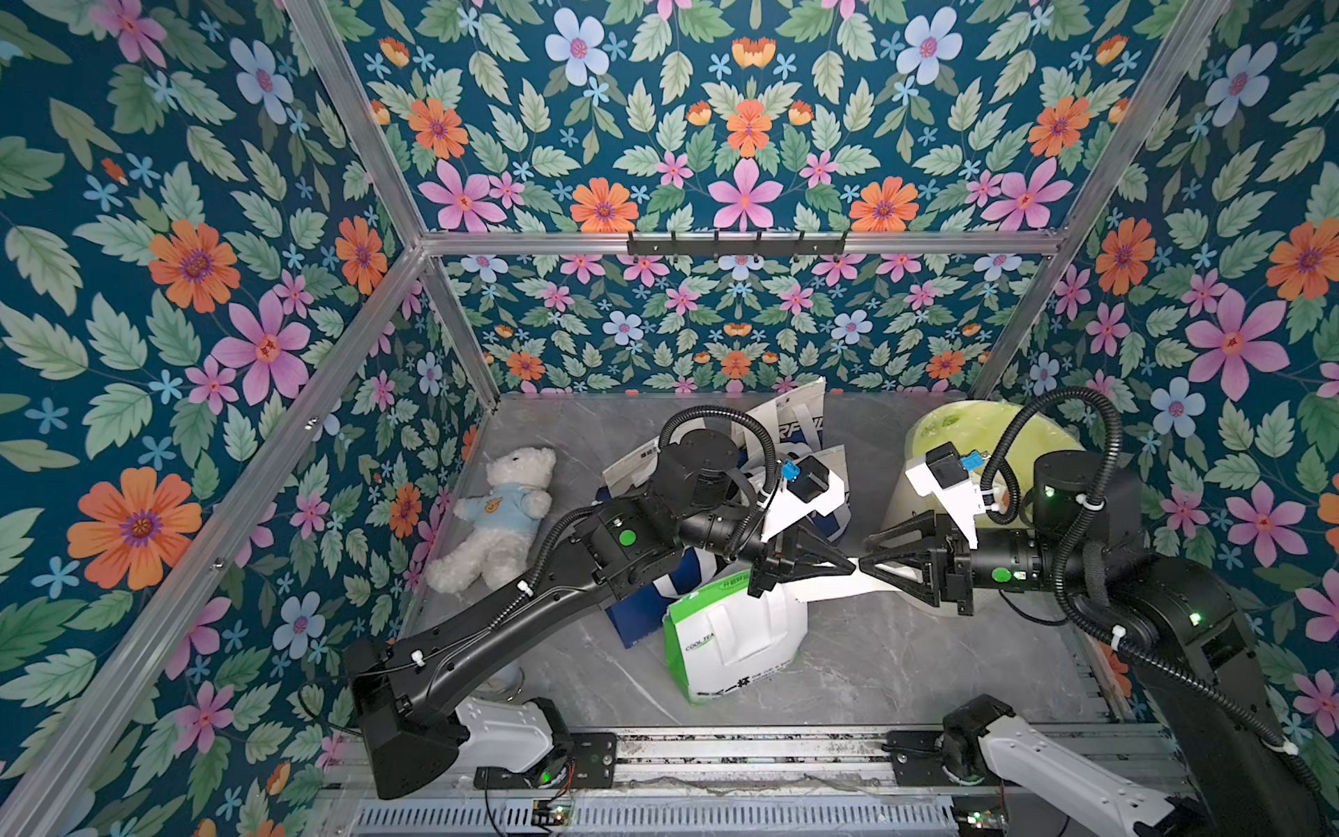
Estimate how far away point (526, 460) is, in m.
0.984
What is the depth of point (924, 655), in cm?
85.8
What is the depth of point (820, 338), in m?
1.149
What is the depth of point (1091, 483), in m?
0.394
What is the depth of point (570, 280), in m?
1.028
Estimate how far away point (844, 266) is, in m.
1.011
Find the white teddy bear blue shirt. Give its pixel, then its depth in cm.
(492, 545), 91.5 cm
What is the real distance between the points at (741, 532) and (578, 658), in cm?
51.3
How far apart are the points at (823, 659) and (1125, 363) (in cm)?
69.8
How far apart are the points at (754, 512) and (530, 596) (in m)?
0.224
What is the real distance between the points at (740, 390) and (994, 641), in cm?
73.1
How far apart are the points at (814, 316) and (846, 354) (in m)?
0.137
